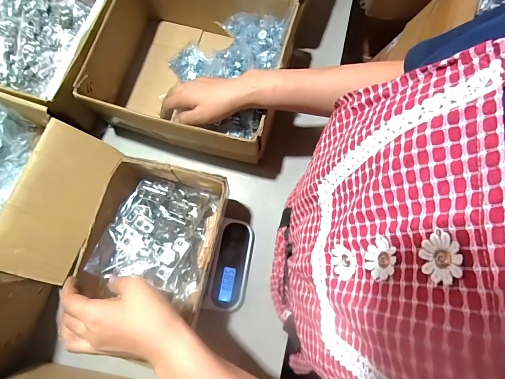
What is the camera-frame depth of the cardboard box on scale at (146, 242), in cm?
44.6
